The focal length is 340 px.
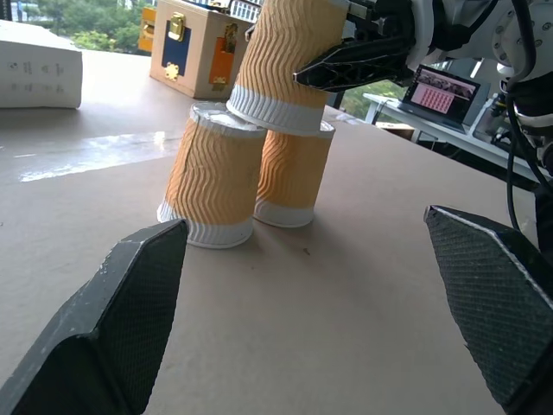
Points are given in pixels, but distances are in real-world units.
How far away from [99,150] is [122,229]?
12.9cm

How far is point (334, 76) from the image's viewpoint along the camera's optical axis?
222 mm

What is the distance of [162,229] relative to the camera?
0.085m

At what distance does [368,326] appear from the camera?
21.3cm

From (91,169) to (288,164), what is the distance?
0.165 metres

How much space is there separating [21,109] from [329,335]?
0.364m

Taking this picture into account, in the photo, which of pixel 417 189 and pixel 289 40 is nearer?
pixel 289 40

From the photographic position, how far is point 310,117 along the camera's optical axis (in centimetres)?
23.5

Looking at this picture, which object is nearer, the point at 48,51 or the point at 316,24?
the point at 316,24

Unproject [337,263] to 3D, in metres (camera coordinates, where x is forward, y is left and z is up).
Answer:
(0.265, -0.046, -0.042)

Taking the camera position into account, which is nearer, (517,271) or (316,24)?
(517,271)

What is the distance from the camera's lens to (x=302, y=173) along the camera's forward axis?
0.277 meters

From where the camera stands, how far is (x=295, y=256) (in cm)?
25.8

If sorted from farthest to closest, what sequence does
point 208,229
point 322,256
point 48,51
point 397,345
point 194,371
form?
point 48,51
point 322,256
point 208,229
point 397,345
point 194,371

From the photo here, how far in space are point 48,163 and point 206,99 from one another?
1.103 ft

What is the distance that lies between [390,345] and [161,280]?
16.9 centimetres

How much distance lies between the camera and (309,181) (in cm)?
28.6

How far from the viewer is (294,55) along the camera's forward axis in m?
0.211

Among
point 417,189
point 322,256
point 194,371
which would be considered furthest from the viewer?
point 417,189

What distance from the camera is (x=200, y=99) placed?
560 millimetres

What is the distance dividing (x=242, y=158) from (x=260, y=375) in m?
0.127

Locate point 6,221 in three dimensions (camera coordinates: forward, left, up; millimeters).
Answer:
(202, 164, -8)

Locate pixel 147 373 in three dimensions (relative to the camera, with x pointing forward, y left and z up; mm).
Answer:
(72, 28, -35)
